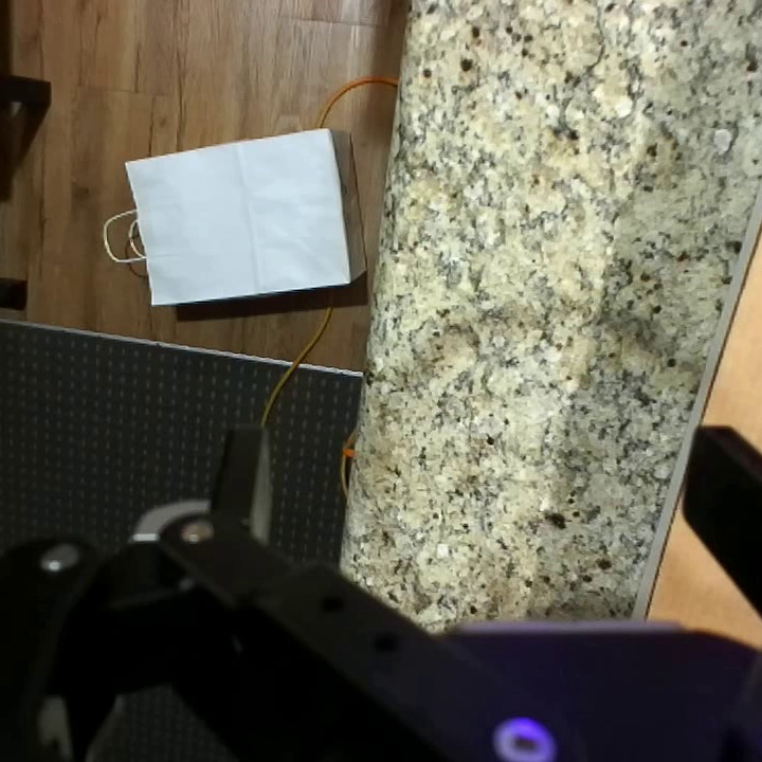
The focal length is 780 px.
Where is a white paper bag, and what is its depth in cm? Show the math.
Pixel: (250, 217)
Edges: (237, 143), (256, 294)
Apparent size = √((256 − 237)² + (294 − 143)²) = 152 px
Actual size ≈ 22.8 cm
Depth = focal length × actual size / apparent size = 780 × 22.8 / 152 = 117.0 cm
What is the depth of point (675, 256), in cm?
43.2
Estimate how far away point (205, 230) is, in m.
1.20
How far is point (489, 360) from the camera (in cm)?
46.4
